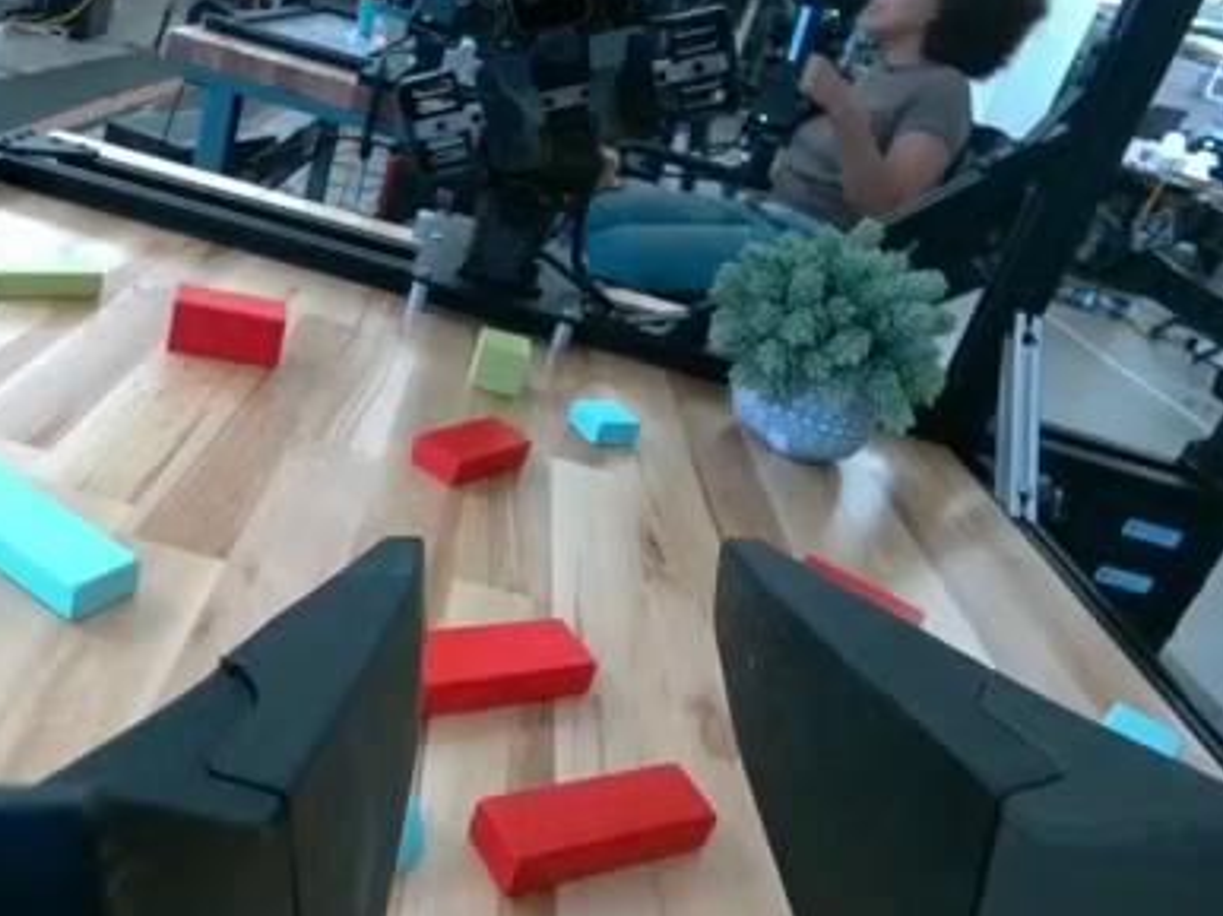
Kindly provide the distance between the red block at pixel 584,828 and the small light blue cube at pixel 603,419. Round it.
They're about 0.32 m apart.
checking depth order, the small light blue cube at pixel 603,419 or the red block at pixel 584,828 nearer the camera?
Going with the red block.
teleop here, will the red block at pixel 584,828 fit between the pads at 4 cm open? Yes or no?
Yes
